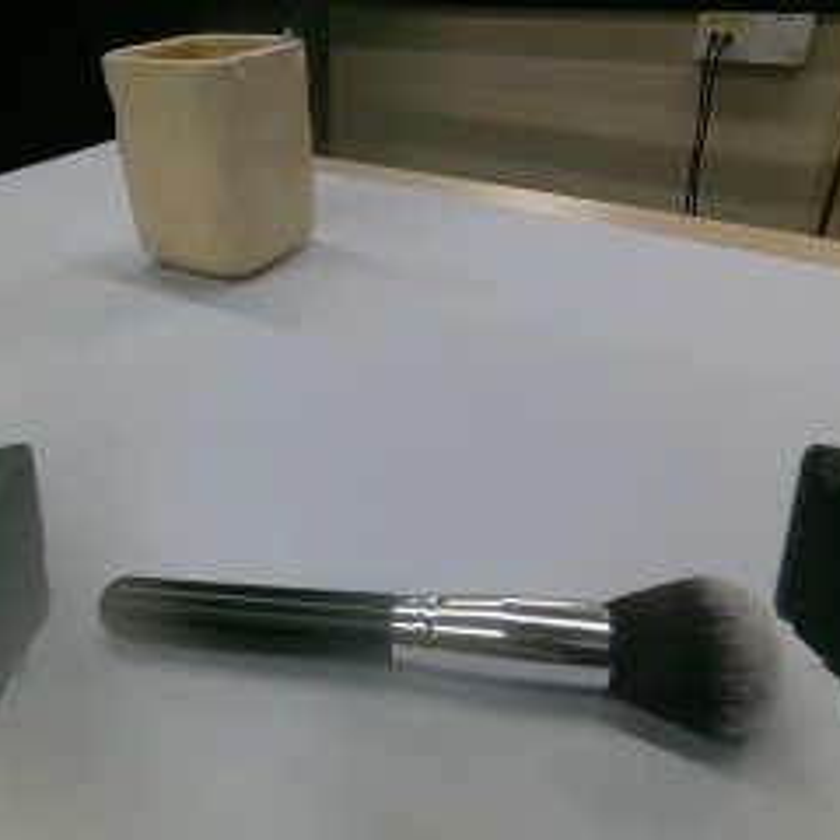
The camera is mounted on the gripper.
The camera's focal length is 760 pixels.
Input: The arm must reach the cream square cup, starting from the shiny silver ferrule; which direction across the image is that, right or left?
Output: left
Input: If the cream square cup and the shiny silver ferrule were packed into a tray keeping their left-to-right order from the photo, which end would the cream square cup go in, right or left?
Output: left
